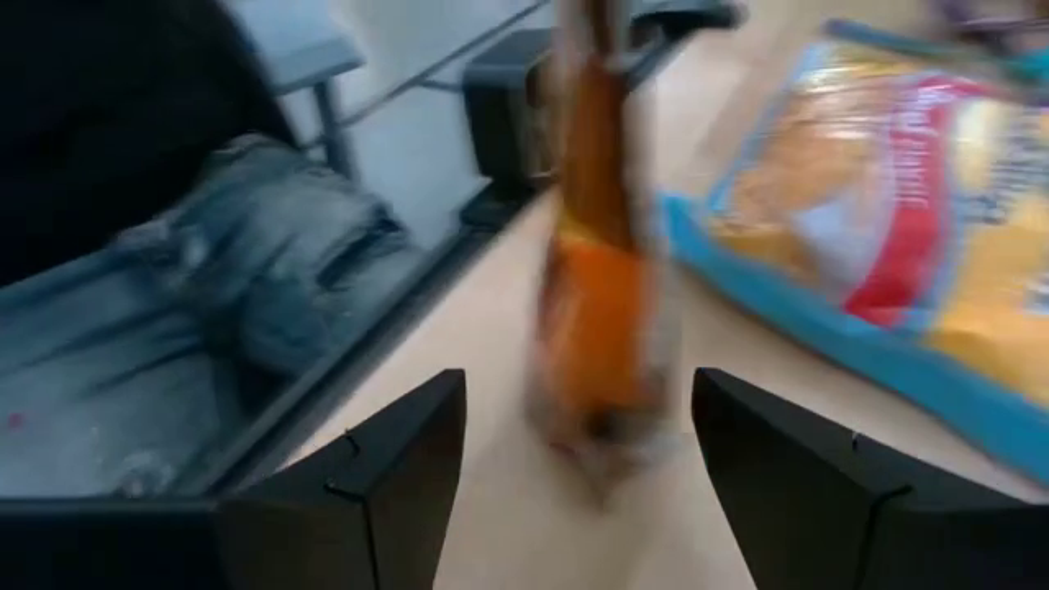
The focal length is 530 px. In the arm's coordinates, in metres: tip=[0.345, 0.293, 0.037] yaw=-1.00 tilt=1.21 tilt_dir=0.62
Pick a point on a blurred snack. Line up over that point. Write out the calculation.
Blurred snack: pixel (599, 328)
Spot straight below the gripper: (578, 388)
Offset right in the image: about 0.003 m
Offset up in the image: about -0.012 m (measured parallel to the ground, though from here the point appears above the landing spot)
Image right, in the arm's axes = (cos(yaw), sin(yaw)) = (cos(-1.00), sin(-1.00)) = (0.540, -0.841)
Image up, in the arm's axes = (-sin(yaw), cos(yaw)) = (0.841, 0.540)
Move = offset right * image right + offset up * image up = 0.003 * (0.540, -0.841) + (-0.012) * (0.841, 0.540) = (-0.008, -0.009) m
New position = tip + move = (0.345, 0.293) + (-0.008, -0.009) = (0.337, 0.284) m
Length of the move = sqrt((-0.008)^2 + (-0.009)^2) = 0.012 m
Lined up before moving (within 0.02 m)? 0.012 < 0.02, so yes
